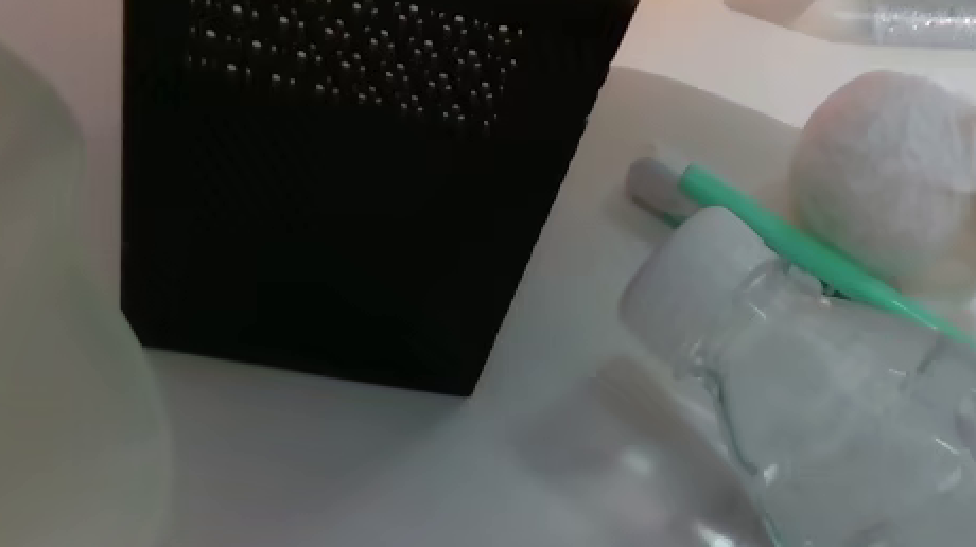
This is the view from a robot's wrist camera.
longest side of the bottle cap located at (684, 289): 0.03 m.
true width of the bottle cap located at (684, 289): 0.02 m.
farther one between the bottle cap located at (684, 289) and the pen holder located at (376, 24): The bottle cap.
